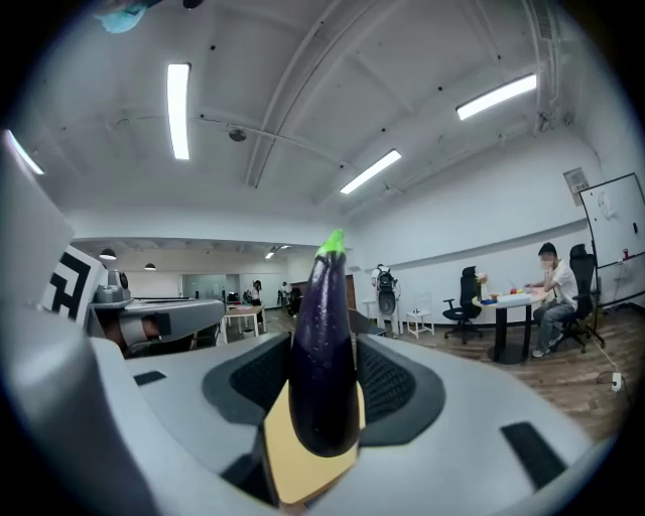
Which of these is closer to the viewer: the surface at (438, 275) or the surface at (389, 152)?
surface at (389, 152)
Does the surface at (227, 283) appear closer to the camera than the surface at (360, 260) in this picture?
no
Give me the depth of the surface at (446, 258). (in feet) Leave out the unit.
9
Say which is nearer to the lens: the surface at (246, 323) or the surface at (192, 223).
surface at (192, 223)
